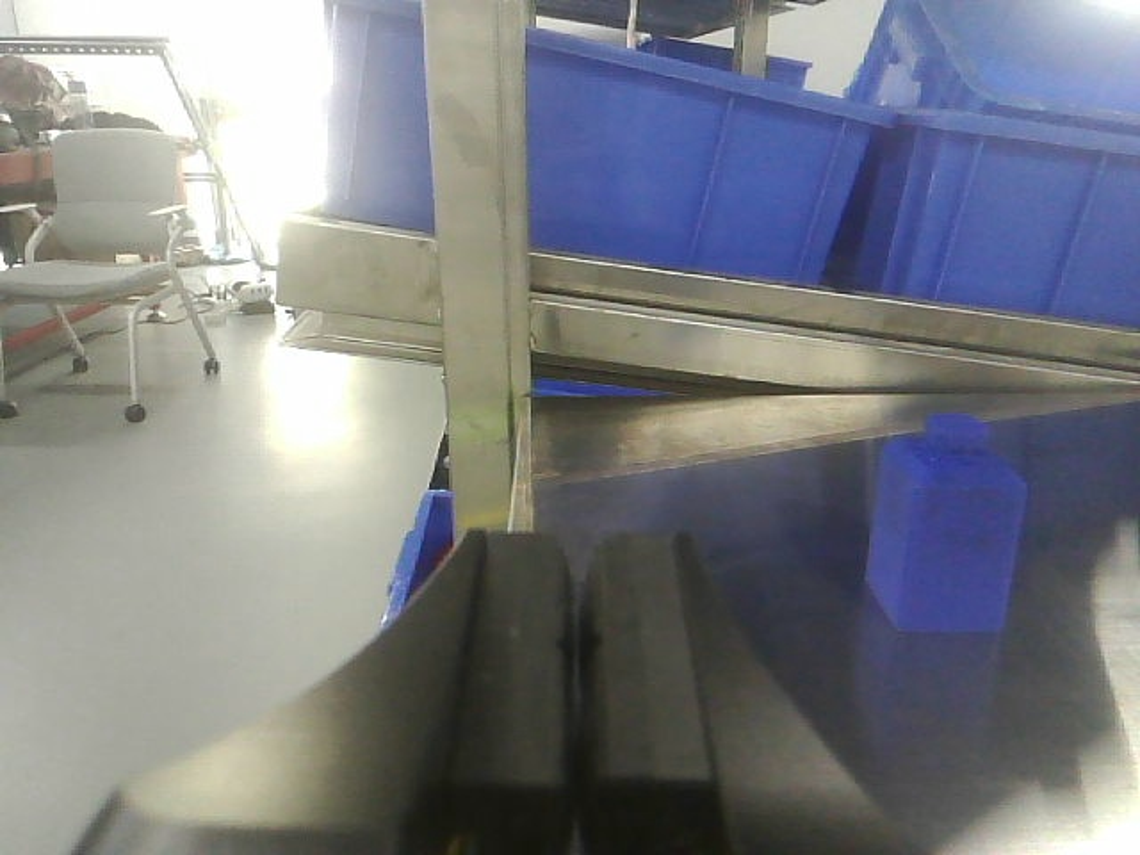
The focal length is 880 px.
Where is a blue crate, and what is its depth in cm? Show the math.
Position in the image: (994, 212)
Endpoints: (996, 307), (1020, 121)
Apparent size = sqrt((1020 - 996)^2 + (307 - 121)^2) = 188 px
Actual size: about 14.6 cm
Depth = focal length * actual size / apparent size = 880 * 14.6 / 188 = 68.3 cm
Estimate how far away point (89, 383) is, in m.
3.012
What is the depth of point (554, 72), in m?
0.685
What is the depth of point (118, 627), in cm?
165.1
